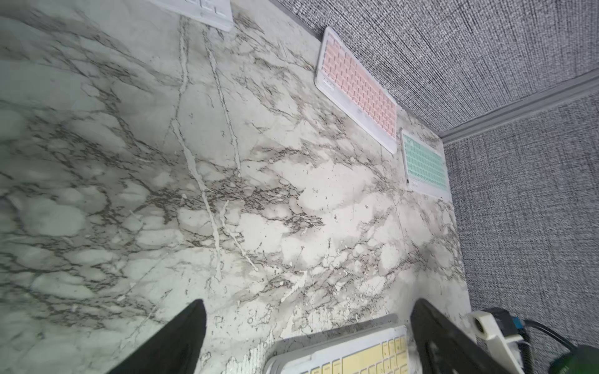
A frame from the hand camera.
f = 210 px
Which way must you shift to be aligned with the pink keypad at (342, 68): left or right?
Right
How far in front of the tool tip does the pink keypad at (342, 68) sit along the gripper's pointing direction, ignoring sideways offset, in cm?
40.7 centimetres
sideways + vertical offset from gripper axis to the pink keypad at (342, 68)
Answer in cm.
Right: 7.1 centimetres, then up: 10.4 centimetres
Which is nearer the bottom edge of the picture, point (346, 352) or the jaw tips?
Point (346, 352)
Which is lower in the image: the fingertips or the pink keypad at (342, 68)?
The fingertips
